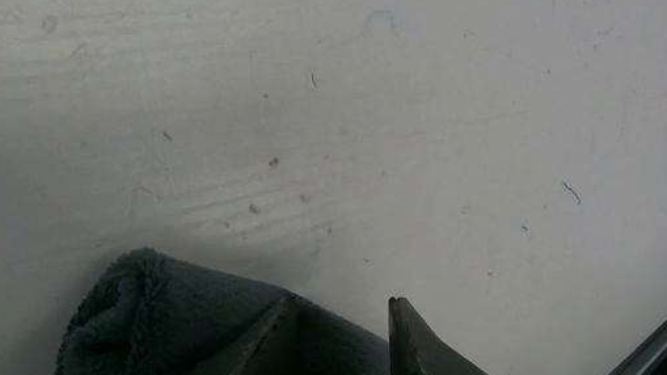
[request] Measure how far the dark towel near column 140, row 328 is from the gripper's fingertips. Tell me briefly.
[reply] 5.4 cm, roughly.
